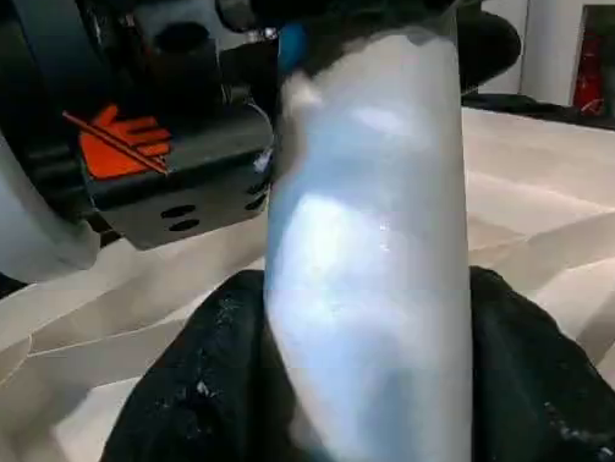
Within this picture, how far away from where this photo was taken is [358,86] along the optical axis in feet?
0.30

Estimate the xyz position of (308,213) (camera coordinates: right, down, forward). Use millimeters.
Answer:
(0, -3, 89)

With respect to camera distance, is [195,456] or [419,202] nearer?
[195,456]

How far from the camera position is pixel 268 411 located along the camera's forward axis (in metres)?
0.08

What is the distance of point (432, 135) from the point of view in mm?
91

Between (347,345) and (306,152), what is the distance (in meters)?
0.04

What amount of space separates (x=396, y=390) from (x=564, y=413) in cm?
2.4

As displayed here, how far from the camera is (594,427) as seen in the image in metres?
0.06

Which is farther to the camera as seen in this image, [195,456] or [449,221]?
[449,221]

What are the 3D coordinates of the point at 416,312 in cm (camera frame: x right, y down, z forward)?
(1.8, 1.4, 7.9)

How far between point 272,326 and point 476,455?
0.04 metres

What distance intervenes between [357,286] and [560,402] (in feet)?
0.11

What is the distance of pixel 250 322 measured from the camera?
0.08 m

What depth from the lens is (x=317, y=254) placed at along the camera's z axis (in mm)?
85

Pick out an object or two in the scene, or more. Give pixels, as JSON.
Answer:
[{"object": "orange hand symbol", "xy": [131, 136]}]

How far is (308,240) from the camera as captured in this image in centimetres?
8.7

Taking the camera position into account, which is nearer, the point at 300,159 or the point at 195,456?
the point at 195,456

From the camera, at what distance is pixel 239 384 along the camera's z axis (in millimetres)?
73
